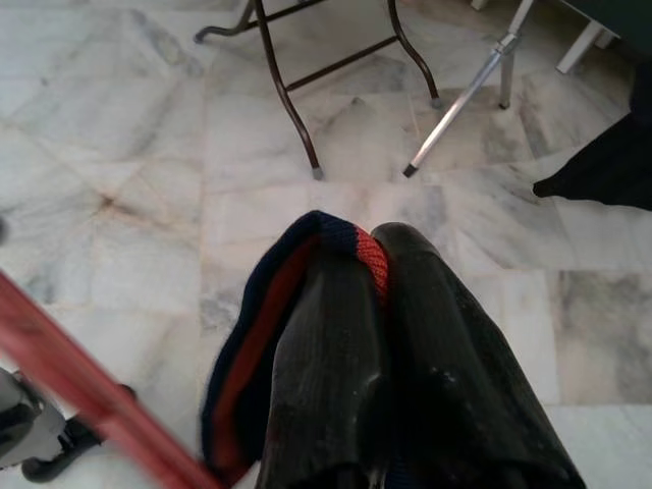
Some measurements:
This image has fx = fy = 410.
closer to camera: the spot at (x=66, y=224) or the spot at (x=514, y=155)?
the spot at (x=66, y=224)

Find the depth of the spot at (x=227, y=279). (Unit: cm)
approximately 90.7 cm

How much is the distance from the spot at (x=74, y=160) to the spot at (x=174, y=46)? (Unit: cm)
approximately 46.7 cm

